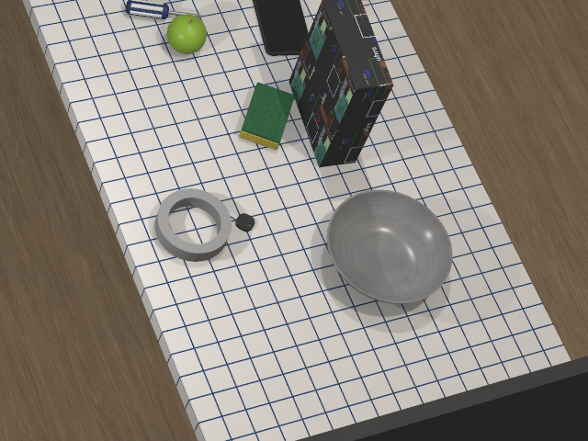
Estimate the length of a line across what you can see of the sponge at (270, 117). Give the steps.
Actual size ≈ 5.8 cm
Edges: (248, 110), (286, 122)
Size in pixels = √((286 − 248)² + (122 − 110)²) = 40 px
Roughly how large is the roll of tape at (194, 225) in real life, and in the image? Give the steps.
Actual size ≈ 10.5 cm
Edges: (157, 213), (228, 236)
Size in pixels = √((228 − 157)² + (236 − 213)²) = 75 px
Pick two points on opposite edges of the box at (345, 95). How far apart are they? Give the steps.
Actual size ≈ 20.5 cm
Edges: (316, 13), (363, 145)
Size in pixels = √((363 − 316)² + (145 − 13)²) = 140 px
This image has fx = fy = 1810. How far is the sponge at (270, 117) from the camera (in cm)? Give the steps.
Depth = focal length × actual size ÷ size in pixels = 1810 × 5.8 ÷ 40 = 262.4 cm
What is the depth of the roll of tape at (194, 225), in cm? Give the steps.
Depth = focal length × actual size ÷ size in pixels = 1810 × 10.5 ÷ 75 = 253.4 cm
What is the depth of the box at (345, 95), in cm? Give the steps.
Depth = focal length × actual size ÷ size in pixels = 1810 × 20.5 ÷ 140 = 265.0 cm
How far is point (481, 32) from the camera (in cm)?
378.6
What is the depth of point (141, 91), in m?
2.678
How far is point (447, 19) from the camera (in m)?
3.782
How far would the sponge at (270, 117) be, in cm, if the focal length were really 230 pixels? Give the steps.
Depth = focal length × actual size ÷ size in pixels = 230 × 5.8 ÷ 40 = 33.4 cm
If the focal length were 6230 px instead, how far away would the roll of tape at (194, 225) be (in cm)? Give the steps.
Depth = focal length × actual size ÷ size in pixels = 6230 × 10.5 ÷ 75 = 872.2 cm
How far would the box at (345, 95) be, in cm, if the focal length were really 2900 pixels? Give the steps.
Depth = focal length × actual size ÷ size in pixels = 2900 × 20.5 ÷ 140 = 424.6 cm
